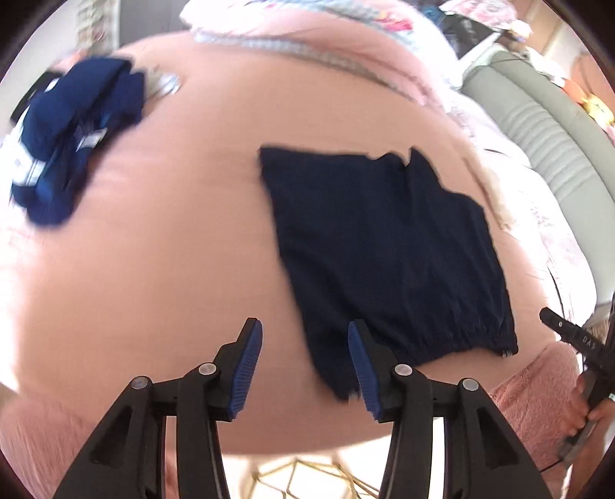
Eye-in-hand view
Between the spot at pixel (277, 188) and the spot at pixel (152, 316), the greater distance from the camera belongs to the spot at pixel (277, 188).
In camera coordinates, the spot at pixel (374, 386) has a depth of 6.8 cm.
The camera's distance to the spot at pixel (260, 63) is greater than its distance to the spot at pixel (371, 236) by 20.0 cm.
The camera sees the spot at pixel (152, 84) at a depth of 25.3 cm.
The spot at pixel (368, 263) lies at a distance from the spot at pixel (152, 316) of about 16.7 cm.
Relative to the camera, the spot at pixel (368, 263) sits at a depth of 19.0 cm.
